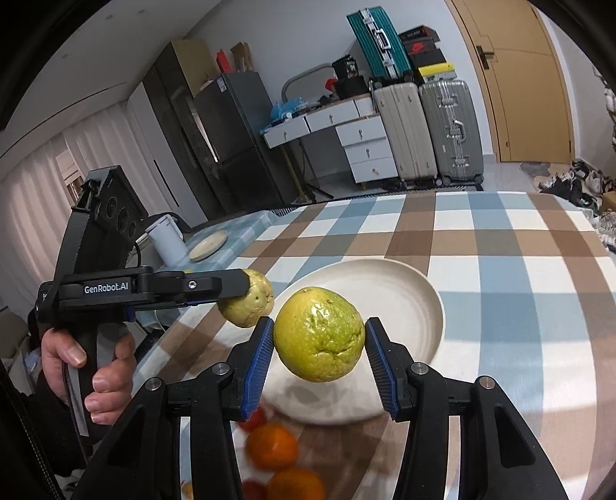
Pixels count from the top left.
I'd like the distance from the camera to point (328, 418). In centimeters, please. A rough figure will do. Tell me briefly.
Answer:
In this image, the depth of point (328, 418) is roughly 16 centimeters.
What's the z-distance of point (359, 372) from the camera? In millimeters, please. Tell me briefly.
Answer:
Point (359, 372) appears at a camera distance of 197 millimeters.
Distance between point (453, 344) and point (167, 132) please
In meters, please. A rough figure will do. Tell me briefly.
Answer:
The distance separating point (453, 344) and point (167, 132) is roughly 3.35 meters.
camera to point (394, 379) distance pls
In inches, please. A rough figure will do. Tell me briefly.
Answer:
Point (394, 379) is at a depth of 3 inches.
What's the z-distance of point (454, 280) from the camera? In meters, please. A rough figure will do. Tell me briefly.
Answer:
From the viewpoint of this photo, point (454, 280) is 0.24 meters away.
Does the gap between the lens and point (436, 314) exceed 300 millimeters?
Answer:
no
